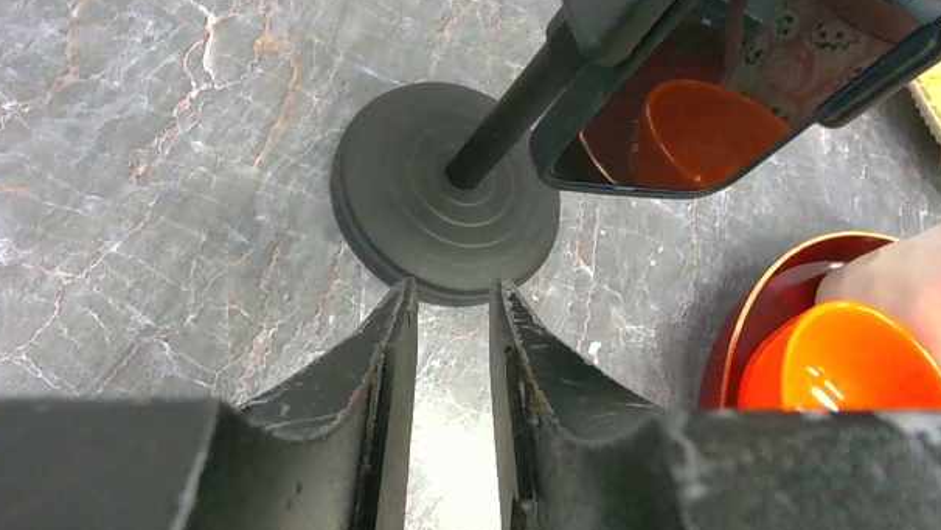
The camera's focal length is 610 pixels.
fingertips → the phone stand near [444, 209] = 5.1 inches.
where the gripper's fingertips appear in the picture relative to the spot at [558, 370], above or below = Above.
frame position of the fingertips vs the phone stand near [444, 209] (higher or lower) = Lower.
